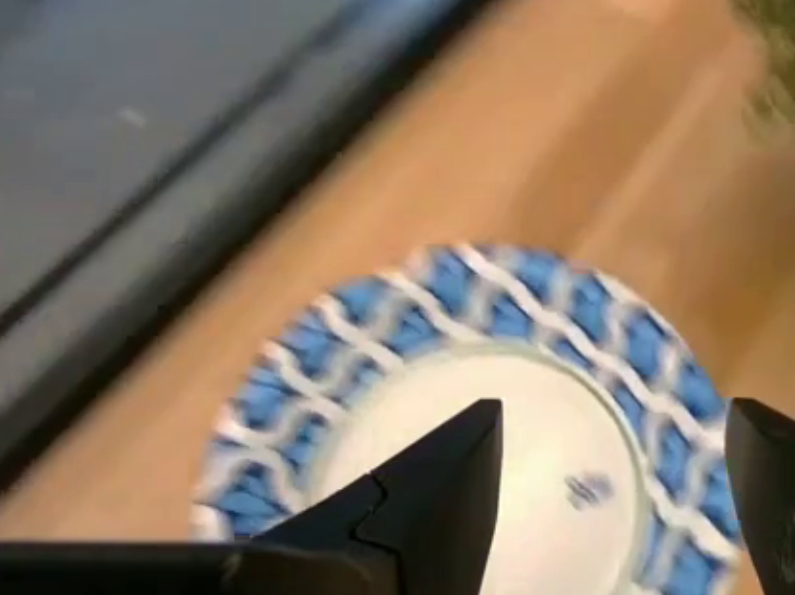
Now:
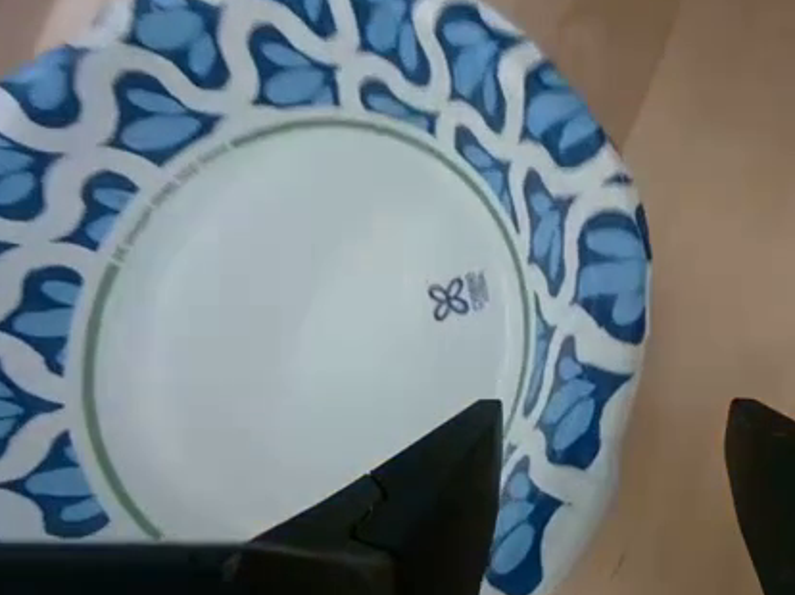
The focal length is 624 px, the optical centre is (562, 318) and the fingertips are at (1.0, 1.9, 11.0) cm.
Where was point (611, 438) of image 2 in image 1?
out of view
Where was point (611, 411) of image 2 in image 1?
[720, 588]
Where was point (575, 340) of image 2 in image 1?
[698, 539]
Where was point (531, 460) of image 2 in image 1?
out of view
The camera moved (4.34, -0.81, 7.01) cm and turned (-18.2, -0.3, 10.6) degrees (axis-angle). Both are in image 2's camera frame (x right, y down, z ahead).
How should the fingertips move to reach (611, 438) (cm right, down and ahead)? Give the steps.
In image 1: out of view, so can't triangulate
Depth by eye ≈ 11.3 cm
Right of the camera = (x − centre x) × depth / focal length = (611 − 562) × 11.3 / 624 = 0.9 cm
Down from the camera = (y − centre y) × depth / focal length = (438 − 318) × 11.3 / 624 = 2.2 cm
From the fingertips = (right, down, depth) − fingertips = (0.9, 2.2, 11.3) − (1.0, 1.9, 11.0) = (-0.1, 0.3, 0.3) cm
Would closing now pinch that exact spot? yes
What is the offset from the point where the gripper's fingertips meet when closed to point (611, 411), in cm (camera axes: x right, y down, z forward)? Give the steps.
In image 1: (720, 588)
Lens distortion: small
With the camera's turn undone = (720, 588) rotated by (18.2, 0.3, -10.6) degrees = (738, 345)
Shift in x = 738 − 611 = 127 px
Pixels from centre = 738 − 562 = 176 px
Depth = (focal length × move right − pixels from centre × move ahead) / shift = (624 × 4.34 − 176 × 7.01) / 127 = (2708.16 − 1233.76) / 127 = 1474.4 / 127 = 11.6 cm
Right of the camera = (x − centre x) × depth / focal length = (611 − 562) × 11.6 / 624 = 0.9 cm
Down from the camera = (y − centre y) × depth / focal length = (411 − 318) × 11.6 / 624 = 1.7 cm
From the fingertips = (right, down, depth) − fingertips = (0.9, 1.7, 11.6) − (1.0, 1.9, 11.0) = (-0.1, -0.2, 0.6) cm
Would closing now pinch that exact spot? maybe
